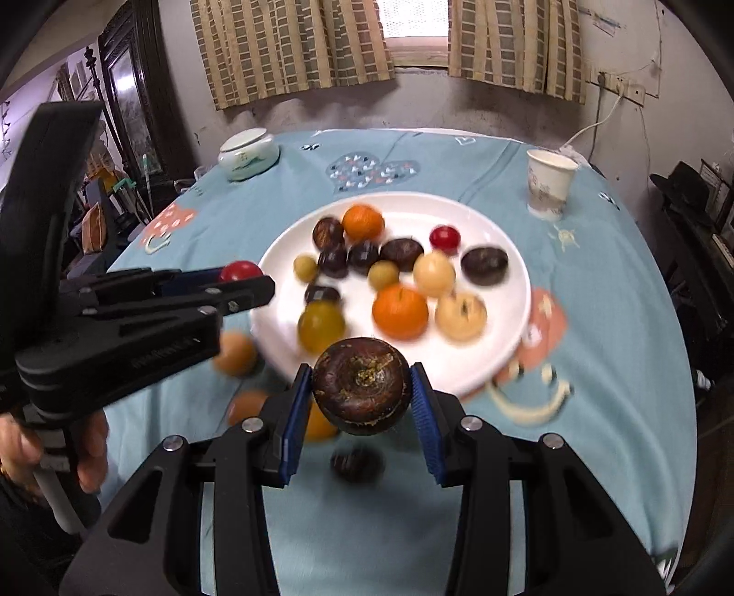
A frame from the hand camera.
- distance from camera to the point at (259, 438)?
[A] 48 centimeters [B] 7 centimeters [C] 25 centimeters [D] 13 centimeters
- B
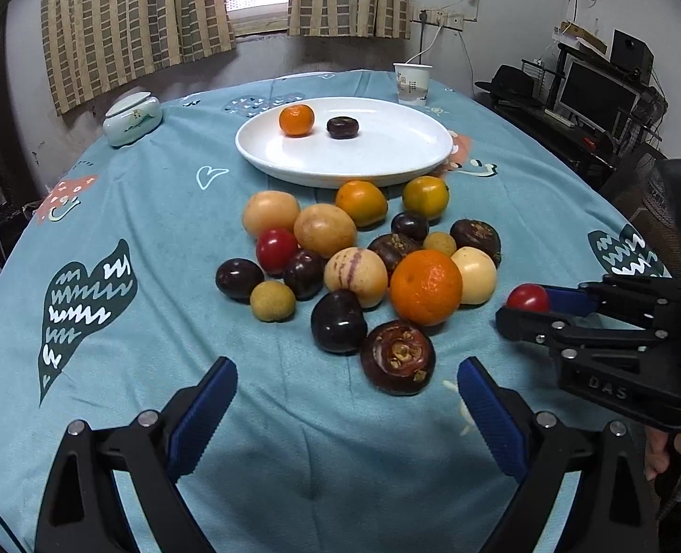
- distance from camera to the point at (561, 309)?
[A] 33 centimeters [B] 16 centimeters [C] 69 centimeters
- B
